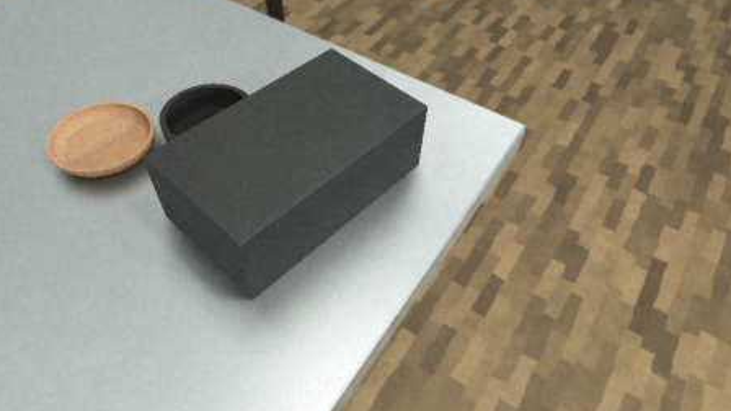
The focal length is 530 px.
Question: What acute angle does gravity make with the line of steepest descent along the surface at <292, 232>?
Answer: 0 degrees

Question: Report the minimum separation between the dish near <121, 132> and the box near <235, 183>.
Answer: 53 millimeters

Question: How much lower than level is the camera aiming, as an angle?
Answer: 51 degrees

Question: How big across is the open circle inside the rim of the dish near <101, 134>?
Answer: 72 millimeters

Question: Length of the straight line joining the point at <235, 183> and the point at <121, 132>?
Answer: 165 millimeters

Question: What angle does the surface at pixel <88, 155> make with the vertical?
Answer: 90 degrees

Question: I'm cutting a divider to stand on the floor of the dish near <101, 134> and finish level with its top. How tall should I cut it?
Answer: 10 millimeters

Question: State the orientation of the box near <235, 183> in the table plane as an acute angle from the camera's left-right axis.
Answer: 47 degrees

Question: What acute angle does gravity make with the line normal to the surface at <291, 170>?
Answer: 0 degrees

